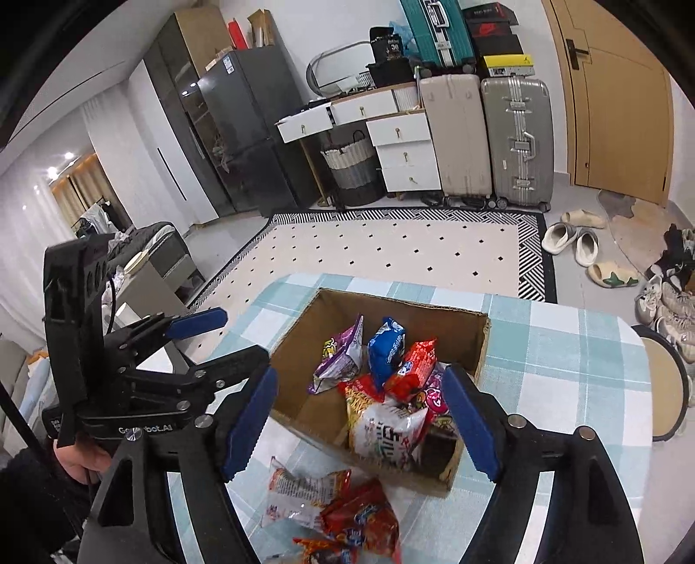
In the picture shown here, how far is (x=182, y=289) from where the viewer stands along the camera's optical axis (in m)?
1.85

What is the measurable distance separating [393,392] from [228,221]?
10.854 feet

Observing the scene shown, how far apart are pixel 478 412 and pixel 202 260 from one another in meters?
2.82

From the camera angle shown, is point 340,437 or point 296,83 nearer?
point 340,437

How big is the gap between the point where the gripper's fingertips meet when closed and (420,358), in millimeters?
150

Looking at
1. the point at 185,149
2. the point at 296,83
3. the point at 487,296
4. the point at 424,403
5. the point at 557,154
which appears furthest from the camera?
the point at 185,149

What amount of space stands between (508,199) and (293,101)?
1951 millimetres

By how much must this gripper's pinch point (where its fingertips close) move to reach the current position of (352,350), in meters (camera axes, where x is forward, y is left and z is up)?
(0.193, 0.010, -0.026)

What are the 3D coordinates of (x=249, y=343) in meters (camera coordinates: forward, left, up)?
(0.509, 0.225, -0.090)

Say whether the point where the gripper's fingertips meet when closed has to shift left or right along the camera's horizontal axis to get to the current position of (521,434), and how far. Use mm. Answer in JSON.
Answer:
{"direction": "right", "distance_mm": 51}

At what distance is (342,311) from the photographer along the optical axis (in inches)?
14.00

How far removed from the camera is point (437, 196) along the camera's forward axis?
1.72m

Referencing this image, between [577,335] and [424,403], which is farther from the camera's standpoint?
[577,335]

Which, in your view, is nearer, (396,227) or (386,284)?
(386,284)

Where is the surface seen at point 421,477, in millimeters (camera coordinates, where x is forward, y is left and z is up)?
(158, -45, -129)

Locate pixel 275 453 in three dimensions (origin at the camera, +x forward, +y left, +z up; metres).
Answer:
(0.335, 0.124, -0.228)

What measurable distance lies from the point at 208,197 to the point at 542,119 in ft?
11.32

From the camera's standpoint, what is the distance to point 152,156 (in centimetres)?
246.9

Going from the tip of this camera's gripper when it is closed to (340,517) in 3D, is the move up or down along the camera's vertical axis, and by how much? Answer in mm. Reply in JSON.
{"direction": "down", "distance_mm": 180}

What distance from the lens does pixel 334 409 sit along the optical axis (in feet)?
1.11

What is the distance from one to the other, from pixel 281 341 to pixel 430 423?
0.18m

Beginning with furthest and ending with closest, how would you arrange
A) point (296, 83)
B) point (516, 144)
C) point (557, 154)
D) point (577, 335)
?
point (296, 83)
point (557, 154)
point (516, 144)
point (577, 335)

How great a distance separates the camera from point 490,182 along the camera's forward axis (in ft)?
4.68

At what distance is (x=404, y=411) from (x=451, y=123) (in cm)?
161.6

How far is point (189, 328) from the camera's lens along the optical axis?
19.9cm

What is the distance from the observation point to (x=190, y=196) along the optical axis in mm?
2859

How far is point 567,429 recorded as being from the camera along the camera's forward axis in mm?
220
